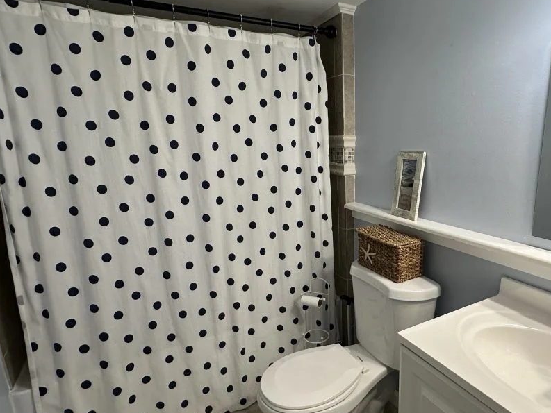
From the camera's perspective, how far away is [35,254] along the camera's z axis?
155 centimetres

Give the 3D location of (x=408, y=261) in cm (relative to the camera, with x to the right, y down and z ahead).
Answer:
(55, 23, 136)

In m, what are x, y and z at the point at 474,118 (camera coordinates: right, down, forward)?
(0.72, -0.32, 1.18)

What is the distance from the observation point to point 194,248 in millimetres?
1737

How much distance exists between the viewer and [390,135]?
5.30ft

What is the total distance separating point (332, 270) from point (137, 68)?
1.37 metres

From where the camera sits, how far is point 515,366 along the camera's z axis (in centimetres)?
91

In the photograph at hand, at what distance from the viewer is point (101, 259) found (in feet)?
5.29

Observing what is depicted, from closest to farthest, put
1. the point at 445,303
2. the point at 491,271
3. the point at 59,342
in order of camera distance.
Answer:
the point at 491,271 < the point at 445,303 < the point at 59,342

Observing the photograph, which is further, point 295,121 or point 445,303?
point 295,121

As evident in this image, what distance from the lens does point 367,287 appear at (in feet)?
4.90

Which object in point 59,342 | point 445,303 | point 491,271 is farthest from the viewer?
point 59,342

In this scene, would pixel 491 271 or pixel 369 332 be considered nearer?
pixel 491 271

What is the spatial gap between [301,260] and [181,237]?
640mm

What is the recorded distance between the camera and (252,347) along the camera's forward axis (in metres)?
1.91

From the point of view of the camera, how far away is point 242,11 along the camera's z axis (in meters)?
1.94

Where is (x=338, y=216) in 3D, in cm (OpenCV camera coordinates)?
(39, 6, 205)

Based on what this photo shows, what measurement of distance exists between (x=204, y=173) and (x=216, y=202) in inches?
5.6

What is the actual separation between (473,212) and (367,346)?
769mm

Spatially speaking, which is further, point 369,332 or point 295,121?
point 295,121

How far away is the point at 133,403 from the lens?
1.74 m

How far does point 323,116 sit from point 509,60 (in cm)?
96

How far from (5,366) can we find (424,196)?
183 centimetres
